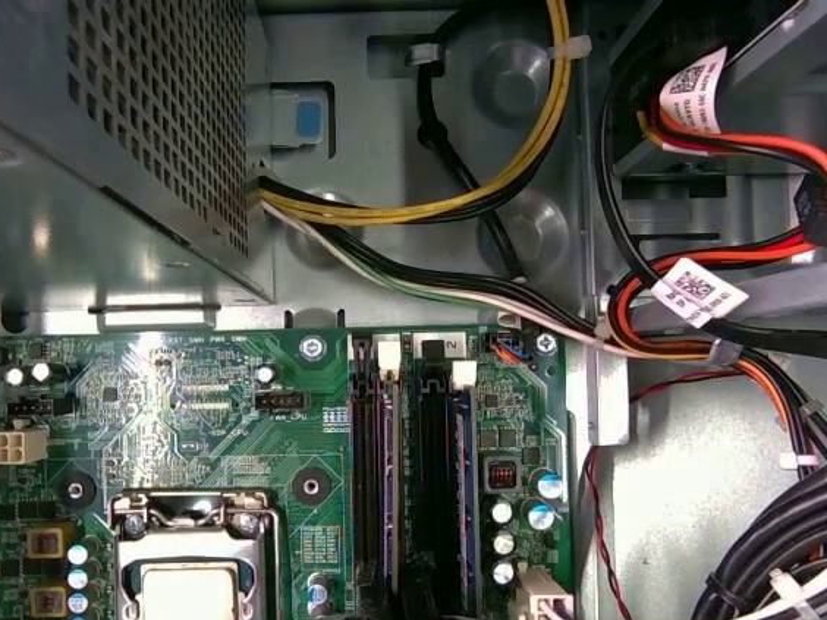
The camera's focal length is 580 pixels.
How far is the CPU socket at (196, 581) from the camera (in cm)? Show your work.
Real span ≈ 4.9 cm
Endpoints: (117, 586), (279, 577)
Span in pixels = √((279 − 117)² + (586 − 577)²) = 162 px
Depth = focal length × real span / span in pixels = 580 × 4.9 / 162 = 17.5 cm
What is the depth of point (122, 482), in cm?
18.3
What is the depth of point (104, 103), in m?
0.07
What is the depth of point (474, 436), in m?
0.17
